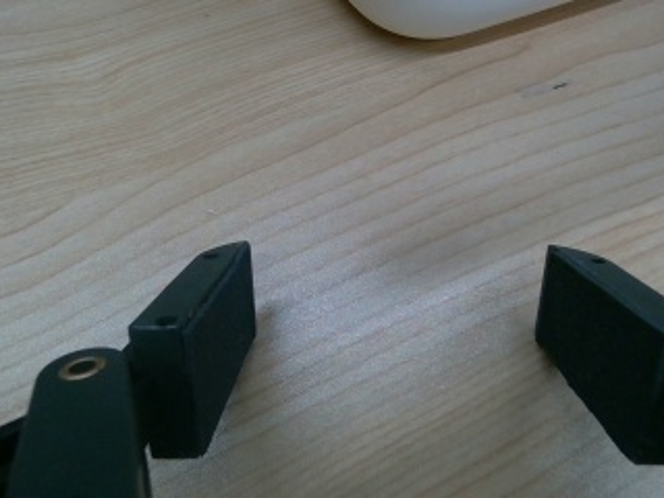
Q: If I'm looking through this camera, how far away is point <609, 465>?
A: 8.9cm
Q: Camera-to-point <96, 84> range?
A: 15.0cm
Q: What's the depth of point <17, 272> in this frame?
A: 11.7cm
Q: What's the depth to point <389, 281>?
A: 11.3cm
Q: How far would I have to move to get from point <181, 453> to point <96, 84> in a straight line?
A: 13.0cm
